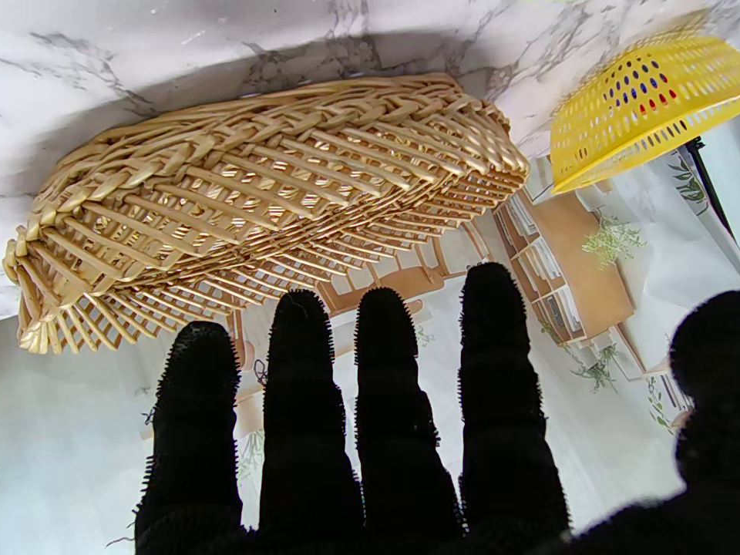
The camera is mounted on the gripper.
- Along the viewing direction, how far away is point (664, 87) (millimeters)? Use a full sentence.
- The depth of point (664, 87) is 292 mm.
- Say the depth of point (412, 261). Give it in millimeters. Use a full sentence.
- Point (412, 261) appears at a camera distance of 822 mm.
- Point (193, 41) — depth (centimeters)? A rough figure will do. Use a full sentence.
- Point (193, 41) is at a depth of 16 cm.
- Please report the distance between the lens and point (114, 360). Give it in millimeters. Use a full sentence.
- In camera coordinates, point (114, 360) has a depth of 613 mm.
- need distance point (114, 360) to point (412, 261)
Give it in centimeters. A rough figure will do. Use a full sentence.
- A string stretched from point (114, 360) to point (412, 261) would measure 51 cm.
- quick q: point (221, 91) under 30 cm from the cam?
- yes
